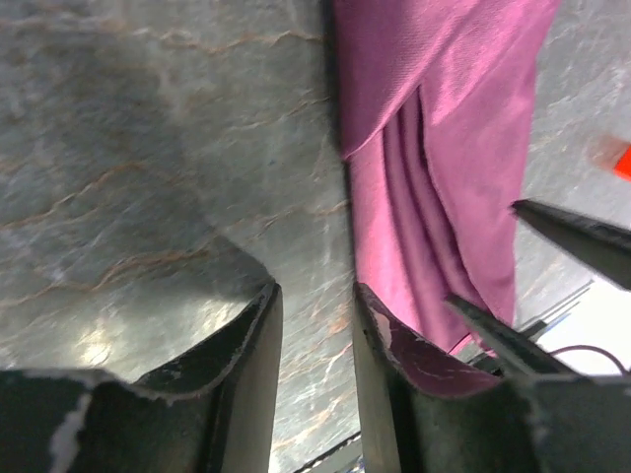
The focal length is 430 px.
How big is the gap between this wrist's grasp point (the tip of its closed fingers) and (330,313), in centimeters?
4.0

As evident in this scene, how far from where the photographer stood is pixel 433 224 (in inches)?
6.73

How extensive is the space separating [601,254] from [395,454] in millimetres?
125

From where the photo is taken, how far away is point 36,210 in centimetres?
8.6

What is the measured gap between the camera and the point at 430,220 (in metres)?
0.169

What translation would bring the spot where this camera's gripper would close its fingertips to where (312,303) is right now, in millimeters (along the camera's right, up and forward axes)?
(-1, -8, 22)

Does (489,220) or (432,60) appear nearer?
(432,60)

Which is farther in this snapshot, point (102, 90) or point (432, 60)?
point (432, 60)

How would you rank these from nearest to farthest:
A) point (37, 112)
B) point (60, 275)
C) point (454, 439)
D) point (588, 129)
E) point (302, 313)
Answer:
1. point (454, 439)
2. point (37, 112)
3. point (60, 275)
4. point (302, 313)
5. point (588, 129)

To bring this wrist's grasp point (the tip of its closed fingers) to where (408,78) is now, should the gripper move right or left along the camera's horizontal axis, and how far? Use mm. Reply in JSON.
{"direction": "right", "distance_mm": 24}

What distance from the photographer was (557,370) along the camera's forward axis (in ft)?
0.423

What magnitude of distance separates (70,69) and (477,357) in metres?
0.381

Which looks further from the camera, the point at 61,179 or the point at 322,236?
the point at 322,236

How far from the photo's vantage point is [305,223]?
0.464 feet

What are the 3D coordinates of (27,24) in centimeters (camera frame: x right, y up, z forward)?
(-4.7, 3.4, 6.9)

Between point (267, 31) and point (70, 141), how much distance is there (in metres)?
0.048

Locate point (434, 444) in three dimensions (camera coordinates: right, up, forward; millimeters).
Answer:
(15, -25, 52)

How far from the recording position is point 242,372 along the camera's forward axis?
75 millimetres

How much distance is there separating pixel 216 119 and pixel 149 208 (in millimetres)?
26

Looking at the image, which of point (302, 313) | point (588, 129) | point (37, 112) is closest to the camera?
point (37, 112)

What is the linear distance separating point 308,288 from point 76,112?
0.337 ft

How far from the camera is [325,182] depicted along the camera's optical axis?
136 mm

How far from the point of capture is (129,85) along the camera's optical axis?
8.4cm

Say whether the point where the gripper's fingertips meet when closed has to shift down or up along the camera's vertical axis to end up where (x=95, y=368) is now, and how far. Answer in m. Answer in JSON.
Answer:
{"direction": "down", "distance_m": 0.018}

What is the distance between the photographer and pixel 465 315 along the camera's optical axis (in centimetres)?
15.7

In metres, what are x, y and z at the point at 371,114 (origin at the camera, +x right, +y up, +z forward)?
(0.015, 0.033, 0.114)

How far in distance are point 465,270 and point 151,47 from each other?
16.5 cm
